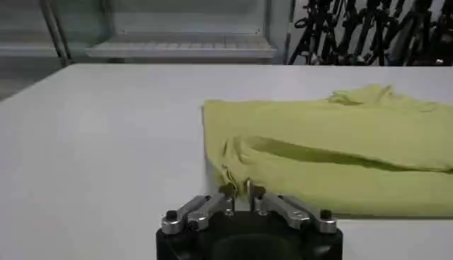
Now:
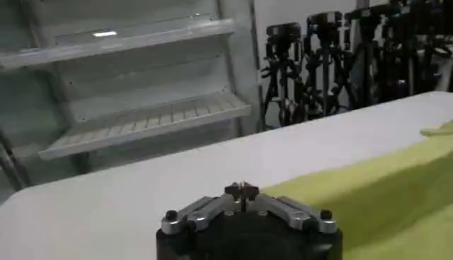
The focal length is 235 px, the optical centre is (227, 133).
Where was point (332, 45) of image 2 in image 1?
[379, 7]
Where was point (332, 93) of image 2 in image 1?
[363, 60]
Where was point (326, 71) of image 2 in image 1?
[364, 35]
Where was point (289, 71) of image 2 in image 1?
[325, 25]
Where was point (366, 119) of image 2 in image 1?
[370, 74]
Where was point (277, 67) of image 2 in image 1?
[314, 19]
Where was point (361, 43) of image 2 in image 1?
[413, 11]
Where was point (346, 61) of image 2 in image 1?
[390, 30]
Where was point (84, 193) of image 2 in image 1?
[121, 75]
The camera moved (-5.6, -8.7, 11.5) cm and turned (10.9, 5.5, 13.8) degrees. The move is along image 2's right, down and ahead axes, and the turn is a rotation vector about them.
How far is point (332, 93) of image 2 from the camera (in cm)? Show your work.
Same point in image 1: (363, 60)
Lens distortion: small
With the camera's turn undone = (363, 60) rotated by (-10.9, -5.5, -13.8) degrees = (315, 84)
Parallax in x = 315 − 332 = -17 px
Pixels from centre = 315 − 227 = 88 px
Depth = (focal length × move right − pixels from centre × move ahead) ÷ parallax = (235 × (-5.6) − 88 × 11.5) ÷ (-17) = (-1316 − 1012) ÷ (-17) = -2328 ÷ (-17) = 136.9 cm
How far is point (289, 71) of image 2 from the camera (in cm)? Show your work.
Same point in image 1: (325, 25)
Lens distortion: small
With the camera's turn undone = (325, 25) rotated by (-10.9, -5.5, -13.8) degrees = (273, 62)
Parallax in x = 273 − 289 = -16 px
Pixels from centre = 273 − 227 = 46 px
Depth = (focal length × move right − pixels from centre × move ahead) ÷ parallax = (235 × (-5.6) − 46 × 11.5) ÷ (-16) = (-1316 − 529) ÷ (-16) = -1845 ÷ (-16) = 115.3 cm
